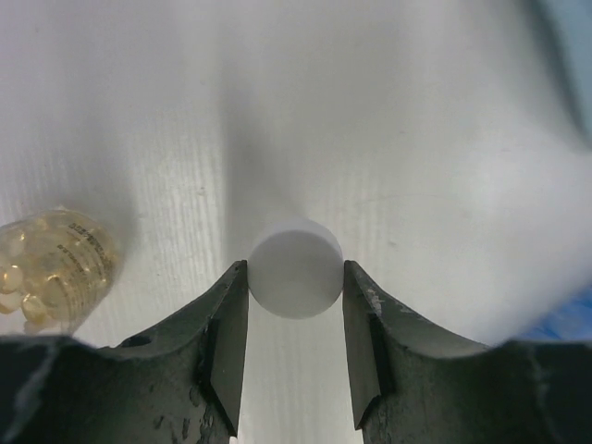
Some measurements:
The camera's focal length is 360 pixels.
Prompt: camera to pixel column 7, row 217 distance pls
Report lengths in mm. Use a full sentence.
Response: Seen from the camera, pixel column 7, row 217 lies at a depth of 166 millimeters.

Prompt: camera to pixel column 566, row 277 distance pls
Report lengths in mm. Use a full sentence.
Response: Seen from the camera, pixel column 566, row 277 lies at a depth of 212 millimeters.

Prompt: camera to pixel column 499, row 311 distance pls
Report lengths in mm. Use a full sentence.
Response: Seen from the camera, pixel column 499, row 311 lies at a depth of 212 millimeters.

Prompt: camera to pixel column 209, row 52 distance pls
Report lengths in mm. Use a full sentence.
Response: Seen from the camera, pixel column 209, row 52 lies at a depth of 160 millimeters.

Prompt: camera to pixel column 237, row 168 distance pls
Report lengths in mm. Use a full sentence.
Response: Seen from the camera, pixel column 237, row 168 lies at a depth of 174 millimeters.

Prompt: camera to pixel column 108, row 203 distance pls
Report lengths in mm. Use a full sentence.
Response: Seen from the camera, pixel column 108, row 203 lies at a depth of 170 millimeters.

